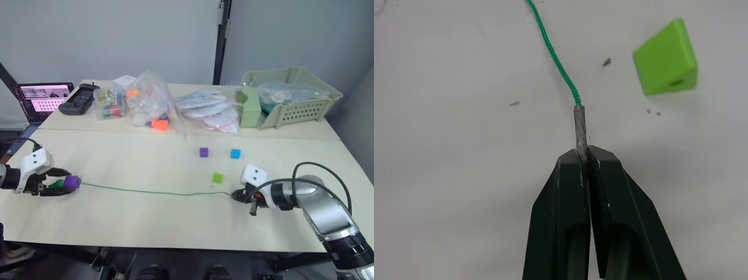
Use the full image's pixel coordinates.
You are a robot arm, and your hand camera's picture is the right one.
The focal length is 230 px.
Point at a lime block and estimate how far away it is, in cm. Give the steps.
Position in the image: (666, 58)
Edges: (656, 33), (675, 91)
Apparent size = √((675 - 656)² + (91 - 33)²) = 61 px
Actual size ≈ 3.5 cm
Depth = focal length · actual size / apparent size = 230 · 3.5 / 61 = 13.2 cm
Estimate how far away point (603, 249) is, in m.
0.07
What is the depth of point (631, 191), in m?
0.07
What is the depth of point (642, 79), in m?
0.14
